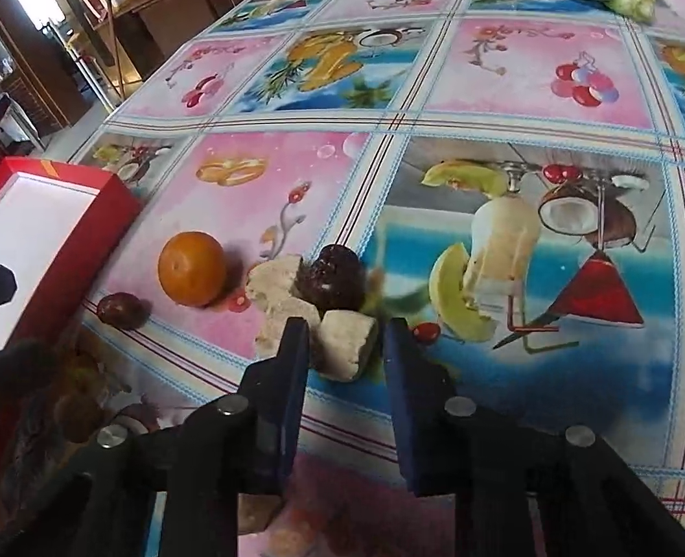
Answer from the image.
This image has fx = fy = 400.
<question>Report the depth value at the pale chunk at column 345, row 345. [centimetres]</question>
<answer>around 12.4 cm</answer>
<question>Report the depth value at pixel column 129, row 423. [centimetres]</question>
<answer>around 14.6 cm</answer>
<question>Could you estimate how far pixel column 213, row 260 is from the camera (centimetres)?</question>
<answer>around 15.7 cm</answer>
